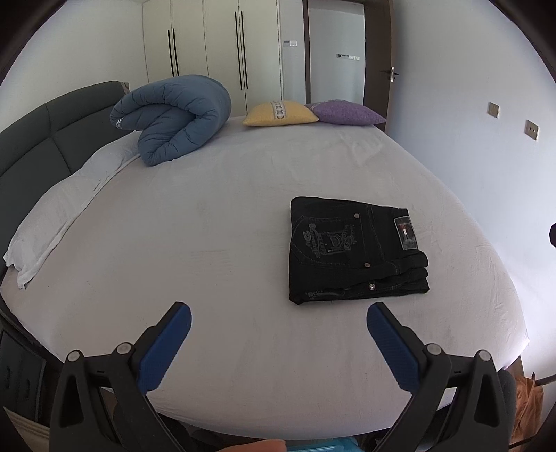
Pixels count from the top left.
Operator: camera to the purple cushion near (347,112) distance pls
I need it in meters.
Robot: The camera is 1.012 m from the purple cushion near (347,112).
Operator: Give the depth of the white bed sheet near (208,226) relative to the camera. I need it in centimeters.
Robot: Its depth is about 51.2 cm.
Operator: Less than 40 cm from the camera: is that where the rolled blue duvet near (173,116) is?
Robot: no
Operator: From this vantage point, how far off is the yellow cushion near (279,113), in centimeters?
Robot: Close to 105.6 cm.
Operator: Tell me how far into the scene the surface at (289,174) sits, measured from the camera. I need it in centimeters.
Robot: Estimated at 68.7 cm.
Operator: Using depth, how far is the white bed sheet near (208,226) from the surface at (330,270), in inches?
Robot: approx 12.3 in
